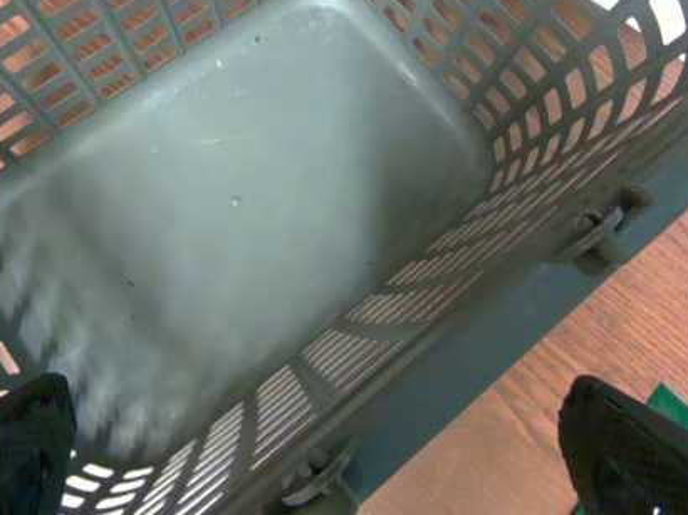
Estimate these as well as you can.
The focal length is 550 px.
(1) Along the direction of approach, how far does the grey basket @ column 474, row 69 lie ahead of the tips?
Solution: In the pointing direction, the distance still to close between the jaws and the grey basket is 32.1 cm.
(2) Determine the left-right offset of the grey basket from the fingertips.
Solution: Measured sideways from the fingers, the position of the grey basket is 11.4 cm to the right.
